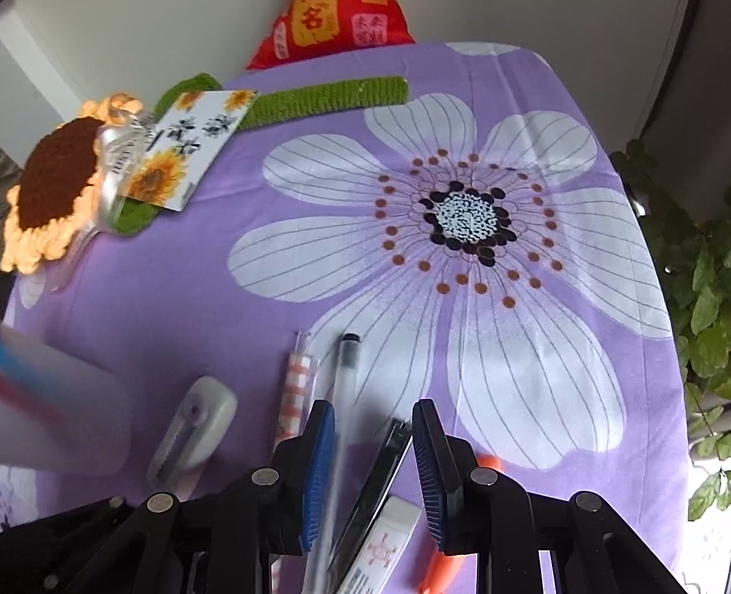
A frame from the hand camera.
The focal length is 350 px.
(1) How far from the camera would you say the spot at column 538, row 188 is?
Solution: 7.1 in
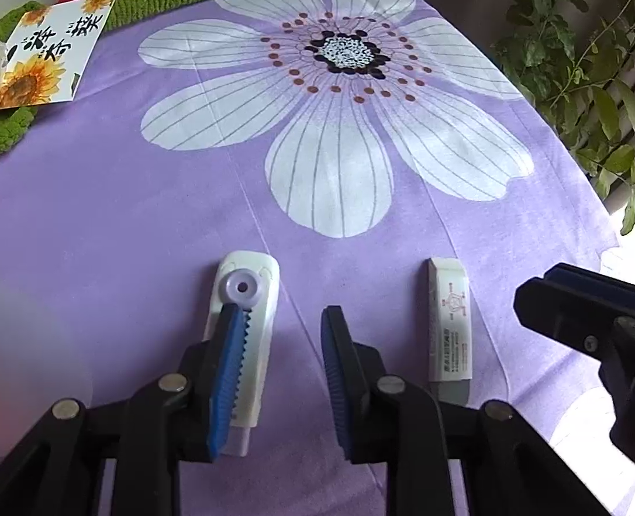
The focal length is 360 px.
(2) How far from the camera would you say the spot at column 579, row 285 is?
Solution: 4.3 in
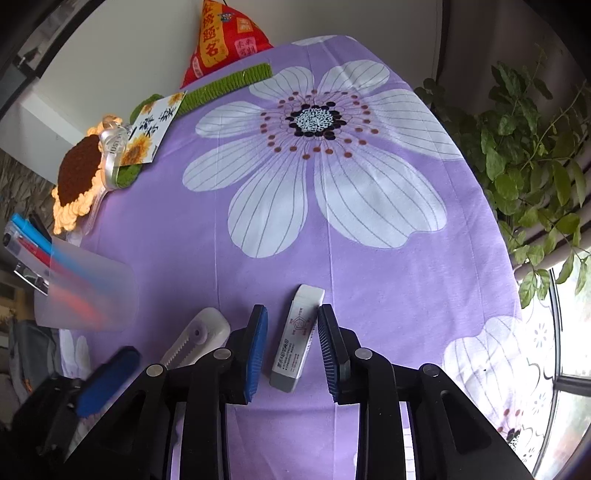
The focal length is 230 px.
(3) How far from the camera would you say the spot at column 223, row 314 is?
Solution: 5.8 in
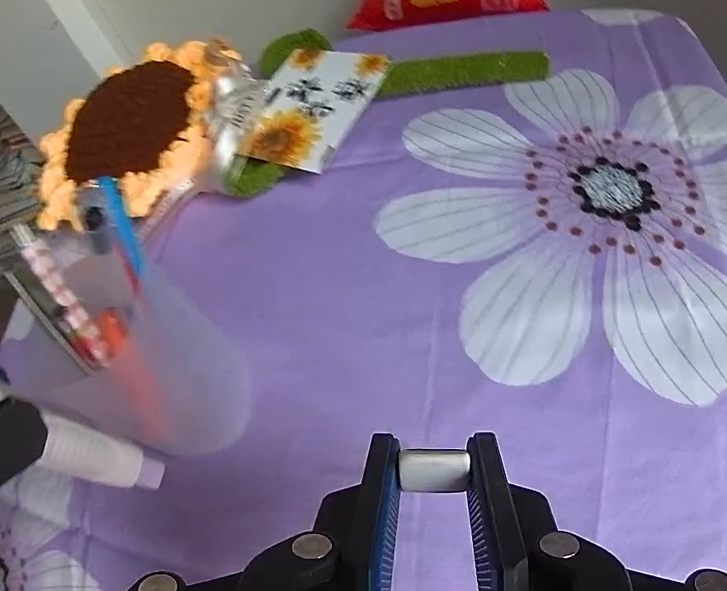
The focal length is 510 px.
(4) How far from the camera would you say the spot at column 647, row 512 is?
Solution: 6.6 in
